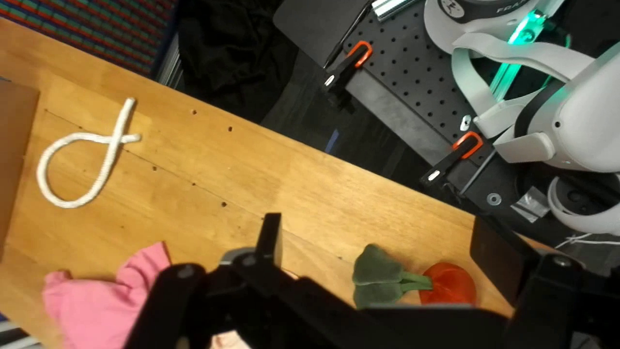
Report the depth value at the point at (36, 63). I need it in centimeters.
about 75 cm
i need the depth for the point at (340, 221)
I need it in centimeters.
about 56 cm
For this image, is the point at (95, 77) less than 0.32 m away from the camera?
no
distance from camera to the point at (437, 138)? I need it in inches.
about 22 in
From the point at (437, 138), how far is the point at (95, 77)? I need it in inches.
about 26 in
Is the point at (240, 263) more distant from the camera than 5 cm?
yes
